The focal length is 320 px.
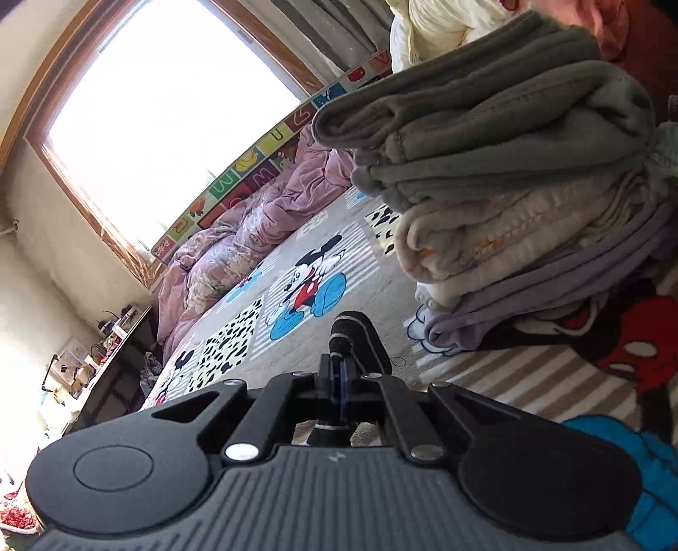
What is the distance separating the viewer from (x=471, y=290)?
233mm

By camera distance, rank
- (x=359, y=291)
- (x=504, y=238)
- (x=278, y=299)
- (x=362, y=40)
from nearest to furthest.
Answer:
(x=504, y=238), (x=359, y=291), (x=278, y=299), (x=362, y=40)

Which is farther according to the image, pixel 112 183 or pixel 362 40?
pixel 112 183

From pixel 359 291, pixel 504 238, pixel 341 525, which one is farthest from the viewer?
pixel 359 291

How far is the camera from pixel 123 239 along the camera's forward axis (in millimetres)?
1640

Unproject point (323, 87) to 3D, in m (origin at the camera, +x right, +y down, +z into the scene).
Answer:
(-0.054, -0.975, 1.331)

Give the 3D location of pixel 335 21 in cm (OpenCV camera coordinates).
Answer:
(0.2, -125.5, 110.9)

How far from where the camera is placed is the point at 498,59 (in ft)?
0.499

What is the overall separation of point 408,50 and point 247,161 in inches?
44.04

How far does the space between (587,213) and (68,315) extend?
8.782ft

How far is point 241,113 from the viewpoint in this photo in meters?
1.441

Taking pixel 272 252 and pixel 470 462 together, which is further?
pixel 272 252

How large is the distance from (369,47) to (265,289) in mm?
1250

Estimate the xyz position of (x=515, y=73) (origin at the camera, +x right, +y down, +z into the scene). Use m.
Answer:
(0.119, -0.140, 0.148)

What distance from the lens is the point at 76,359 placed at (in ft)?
5.236

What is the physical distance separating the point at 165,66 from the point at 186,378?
1.659m

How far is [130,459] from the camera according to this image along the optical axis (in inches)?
1.78

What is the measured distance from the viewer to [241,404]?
0.251ft

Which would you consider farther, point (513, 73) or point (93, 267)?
point (93, 267)

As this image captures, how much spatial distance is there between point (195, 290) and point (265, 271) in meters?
0.509

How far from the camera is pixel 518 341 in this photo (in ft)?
0.728

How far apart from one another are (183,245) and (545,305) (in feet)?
5.339

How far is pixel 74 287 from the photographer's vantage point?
1701 mm
